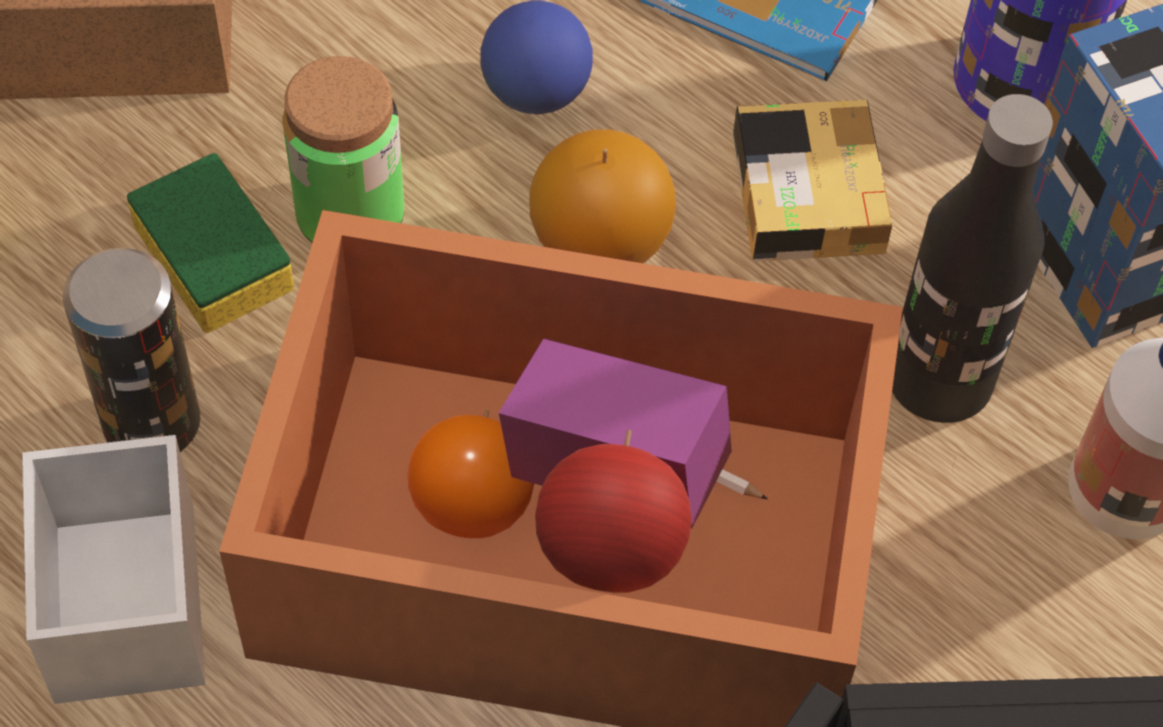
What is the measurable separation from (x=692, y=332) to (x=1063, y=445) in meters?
0.226

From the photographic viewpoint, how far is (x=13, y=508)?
46.76 inches

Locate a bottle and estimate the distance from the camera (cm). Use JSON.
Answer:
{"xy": [974, 271], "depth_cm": 111.1}

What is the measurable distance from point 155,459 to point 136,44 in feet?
0.942

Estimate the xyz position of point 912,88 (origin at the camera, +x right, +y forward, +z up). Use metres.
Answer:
(0.201, 1.355, 0.167)

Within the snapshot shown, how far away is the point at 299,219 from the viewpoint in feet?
4.168

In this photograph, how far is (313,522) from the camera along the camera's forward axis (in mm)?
1185

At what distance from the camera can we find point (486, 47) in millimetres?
1301

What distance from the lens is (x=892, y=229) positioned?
129.9 cm

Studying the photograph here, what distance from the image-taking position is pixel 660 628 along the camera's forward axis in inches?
40.50

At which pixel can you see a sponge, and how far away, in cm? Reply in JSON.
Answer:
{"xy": [211, 242], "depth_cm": 124.3}

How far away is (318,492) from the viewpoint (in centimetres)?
119.4

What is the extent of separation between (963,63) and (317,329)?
445 mm

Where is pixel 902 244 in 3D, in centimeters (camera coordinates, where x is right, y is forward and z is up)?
(18.6, 129.4, 6.9)

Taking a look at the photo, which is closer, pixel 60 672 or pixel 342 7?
pixel 60 672

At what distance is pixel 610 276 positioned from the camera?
1131mm

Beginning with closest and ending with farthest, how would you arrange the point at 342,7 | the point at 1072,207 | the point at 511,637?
1. the point at 511,637
2. the point at 1072,207
3. the point at 342,7

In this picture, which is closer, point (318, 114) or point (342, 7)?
point (318, 114)

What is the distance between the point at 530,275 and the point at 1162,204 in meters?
0.326
